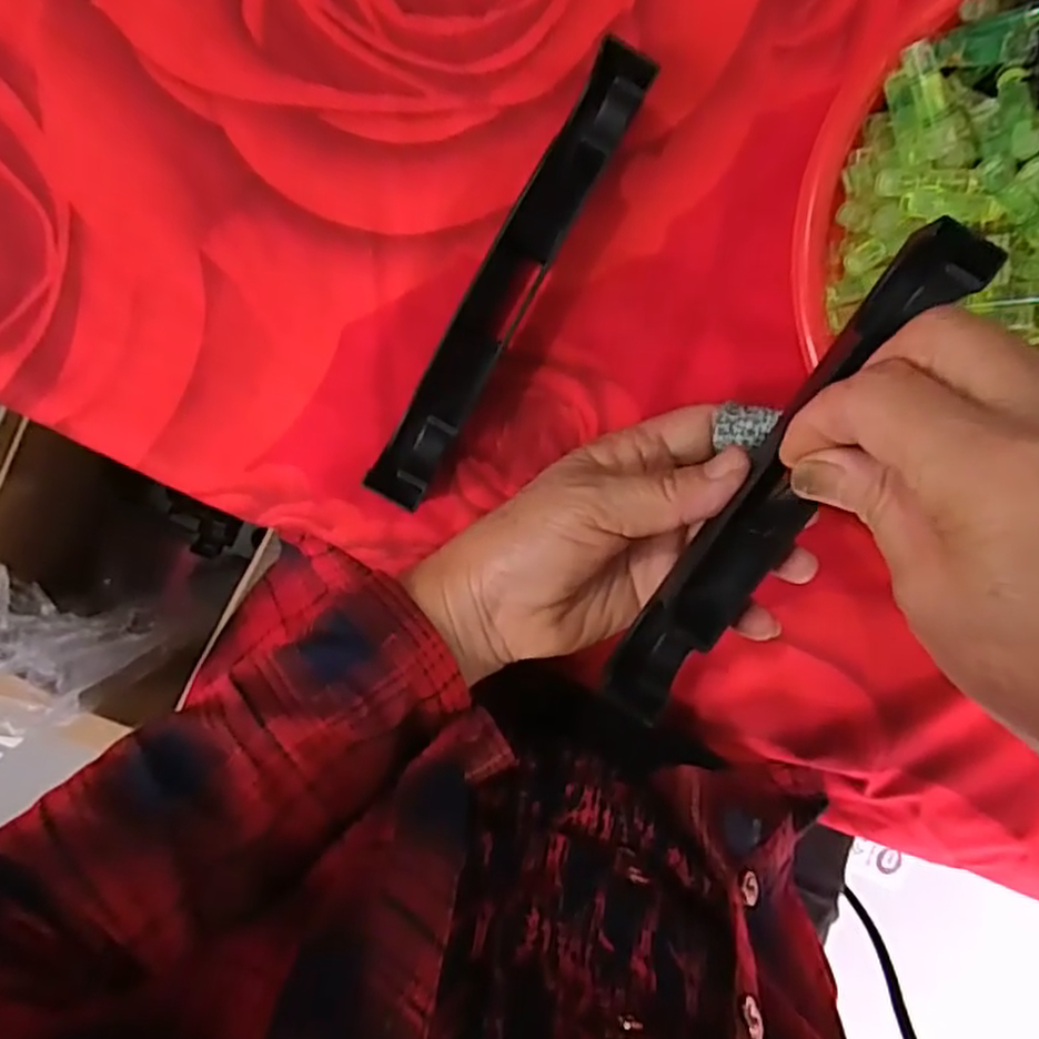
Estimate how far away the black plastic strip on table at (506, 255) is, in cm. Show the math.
Edge pixels: (633, 50), (389, 501)
Physical size: about 21.0 cm
Size in pixels = sqrt((633 - 389)^2 + (501 - 50)^2) = 513 px
Focal length: about 760 px
Depth = focal length * physical size / size in pixels = 760 * 21.0 / 513 = 31.1 cm
